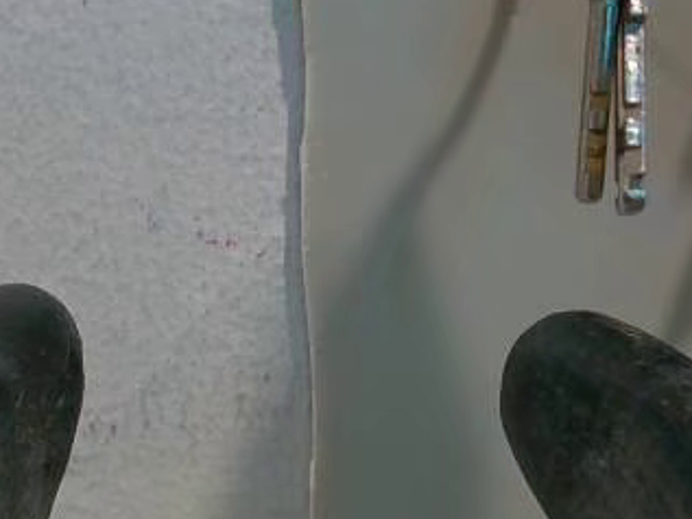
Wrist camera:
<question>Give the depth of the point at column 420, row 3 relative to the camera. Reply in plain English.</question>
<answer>From the viewpoint of this photo, the point at column 420, row 3 is 17.7 centimeters away.</answer>
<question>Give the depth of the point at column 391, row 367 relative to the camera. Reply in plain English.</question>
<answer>From the viewpoint of this photo, the point at column 391, row 367 is 20.1 centimeters away.</answer>
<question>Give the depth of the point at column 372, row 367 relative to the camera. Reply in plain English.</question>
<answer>From the viewpoint of this photo, the point at column 372, row 367 is 20.0 centimeters away.</answer>
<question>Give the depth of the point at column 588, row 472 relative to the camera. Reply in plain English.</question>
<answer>From the viewpoint of this photo, the point at column 588, row 472 is 9.0 centimeters away.</answer>
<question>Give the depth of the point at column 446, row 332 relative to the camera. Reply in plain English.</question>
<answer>From the viewpoint of this photo, the point at column 446, row 332 is 20.0 centimeters away.</answer>
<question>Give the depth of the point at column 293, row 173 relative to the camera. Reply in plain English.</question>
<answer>From the viewpoint of this photo, the point at column 293, row 173 is 18.3 centimeters away.</answer>
